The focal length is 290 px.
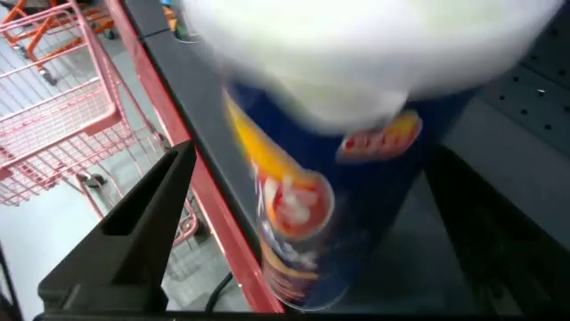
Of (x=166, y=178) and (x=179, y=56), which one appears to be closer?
(x=166, y=178)

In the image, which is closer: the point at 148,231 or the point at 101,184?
the point at 148,231

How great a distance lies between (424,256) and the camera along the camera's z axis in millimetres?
224

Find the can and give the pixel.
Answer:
[329,178]

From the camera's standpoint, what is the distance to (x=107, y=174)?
1365 millimetres

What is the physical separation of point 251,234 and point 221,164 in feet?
0.25

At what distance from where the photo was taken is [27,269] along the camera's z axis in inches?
46.11

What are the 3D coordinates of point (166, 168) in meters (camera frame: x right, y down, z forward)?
(-0.043, 0.002, 0.105)

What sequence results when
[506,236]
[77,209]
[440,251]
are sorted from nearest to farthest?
[506,236], [440,251], [77,209]

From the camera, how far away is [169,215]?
0.10 m

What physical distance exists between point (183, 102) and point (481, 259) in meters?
0.31

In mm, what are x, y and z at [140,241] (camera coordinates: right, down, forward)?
(-39, 21, 78)

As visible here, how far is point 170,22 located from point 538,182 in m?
0.44

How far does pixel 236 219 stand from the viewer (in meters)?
0.25

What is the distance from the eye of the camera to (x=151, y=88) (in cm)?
37.4

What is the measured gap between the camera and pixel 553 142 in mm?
287

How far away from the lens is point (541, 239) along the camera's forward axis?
7.6 centimetres

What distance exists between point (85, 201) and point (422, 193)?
4.826 ft
